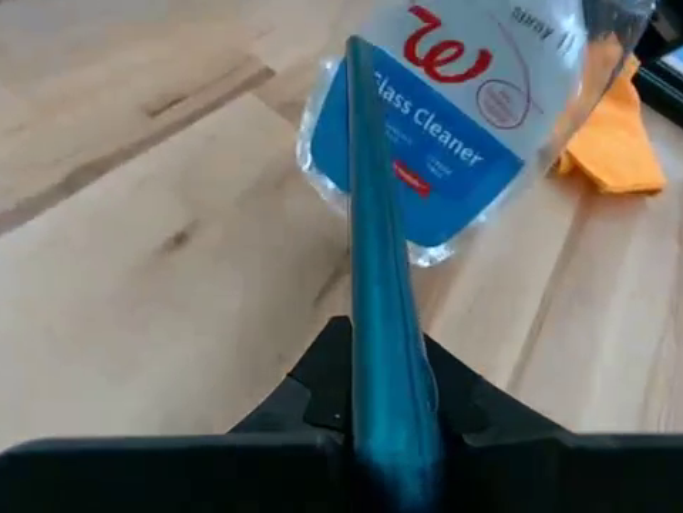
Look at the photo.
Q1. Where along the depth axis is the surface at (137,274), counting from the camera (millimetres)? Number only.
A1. 203

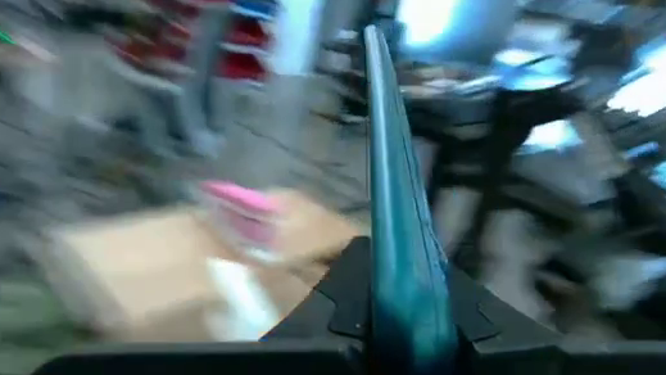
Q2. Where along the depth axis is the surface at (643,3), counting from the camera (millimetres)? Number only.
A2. 2606

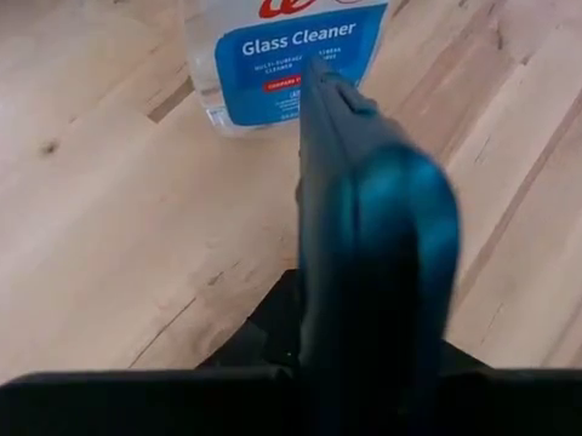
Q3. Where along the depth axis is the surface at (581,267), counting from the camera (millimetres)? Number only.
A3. 258

